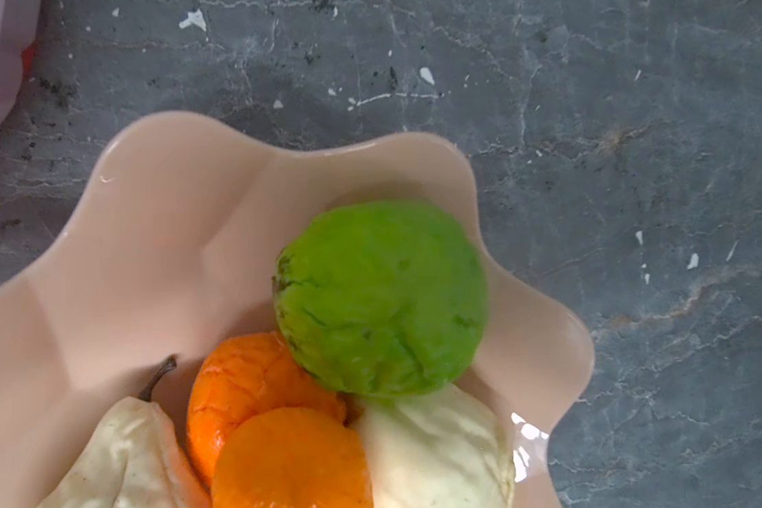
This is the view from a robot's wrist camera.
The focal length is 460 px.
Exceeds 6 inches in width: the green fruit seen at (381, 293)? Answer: No
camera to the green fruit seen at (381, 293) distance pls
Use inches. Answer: 5.3
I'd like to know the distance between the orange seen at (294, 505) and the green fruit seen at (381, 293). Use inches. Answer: 2.4
